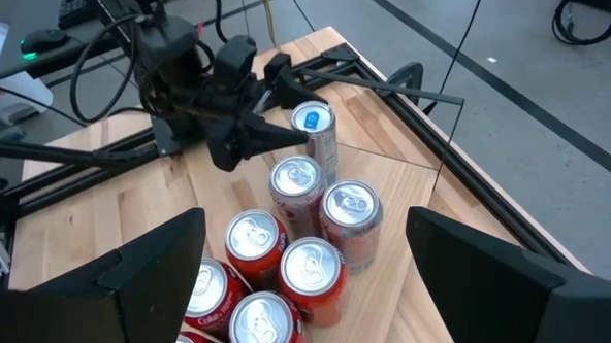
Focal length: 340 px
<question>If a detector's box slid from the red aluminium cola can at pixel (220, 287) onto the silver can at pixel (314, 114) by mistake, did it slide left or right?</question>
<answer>right</answer>
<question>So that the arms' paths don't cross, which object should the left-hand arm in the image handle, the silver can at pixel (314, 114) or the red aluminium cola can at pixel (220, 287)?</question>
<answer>the red aluminium cola can</answer>
